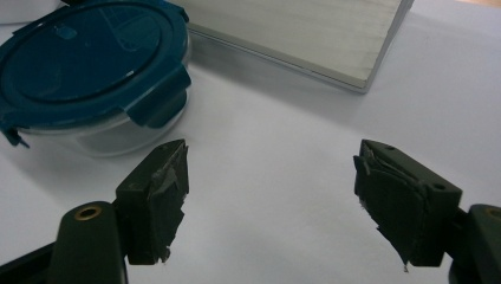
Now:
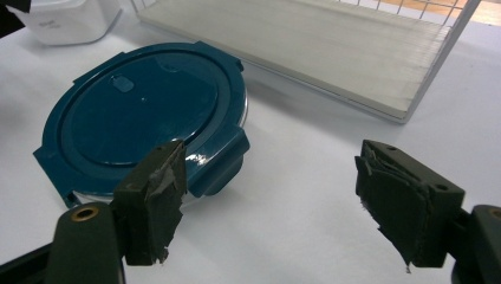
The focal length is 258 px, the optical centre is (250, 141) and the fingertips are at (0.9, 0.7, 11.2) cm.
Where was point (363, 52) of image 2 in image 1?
[326, 25]
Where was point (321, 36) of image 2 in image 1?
[284, 9]
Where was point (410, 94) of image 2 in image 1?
[370, 63]
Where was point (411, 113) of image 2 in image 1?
[371, 81]
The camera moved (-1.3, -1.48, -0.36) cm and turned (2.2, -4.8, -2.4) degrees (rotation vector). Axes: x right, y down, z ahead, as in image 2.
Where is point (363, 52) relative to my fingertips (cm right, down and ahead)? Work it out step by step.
In image 1: (326, 25)
Lens distortion: small
Without the rotation = (326, 25) rotated by (-2.2, 4.8, 2.4) degrees = (353, 37)
Parallax in y = 37 - 52 = -15 px
Pixels from centre = 37 - 141 = -104 px
Depth = (focal length · move down - pixels from centre · move ahead) / parallax = (258 · (-1.48) - (-104) · (-0.36)) / (-15) = (-381.84 - 37.44) / (-15) = -419.28 / (-15) = 28.0 cm
Right of the camera ≈ 12.4 cm
Down from the camera ≈ -9.7 cm
Offset = (right, down, depth) - fingertips = (12.4, -9.7, 28.0) - (0.9, 0.7, 11.2) = (11.5, -10.4, 16.8) cm
Between the fingers? no
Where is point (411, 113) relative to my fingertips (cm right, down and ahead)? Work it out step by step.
In image 1: (371, 81)
Lens distortion: small
Without the rotation = (371, 81) rotated by (-2.2, 4.8, 2.4) degrees = (400, 95)
Parallax in y = 95 - 113 = -18 px
Pixels from centre = 95 - 141 = -46 px
Depth = (focal length · move down - pixels from centre · move ahead) / parallax = (258 · (-1.48) - (-46) · (-0.36)) / (-18) = (-381.84 - 16.56) / (-18) = -398.4 / (-18) = 22.1 cm
Right of the camera ≈ 14.0 cm
Down from the camera ≈ -2.5 cm
Offset = (right, down, depth) - fingertips = (14.0, -2.5, 22.1) - (0.9, 0.7, 11.2) = (13.1, -3.2, 10.9) cm
Between the fingers? no
